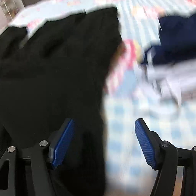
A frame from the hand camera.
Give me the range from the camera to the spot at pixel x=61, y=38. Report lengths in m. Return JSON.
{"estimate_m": 0.353}

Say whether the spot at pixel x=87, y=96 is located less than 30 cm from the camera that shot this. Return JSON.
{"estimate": true}

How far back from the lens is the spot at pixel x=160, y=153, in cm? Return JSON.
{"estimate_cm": 6.8}

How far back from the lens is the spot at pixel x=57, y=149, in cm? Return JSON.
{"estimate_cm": 7.6}

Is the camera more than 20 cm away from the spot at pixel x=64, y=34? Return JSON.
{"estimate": true}

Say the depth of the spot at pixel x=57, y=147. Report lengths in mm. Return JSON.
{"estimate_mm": 76}

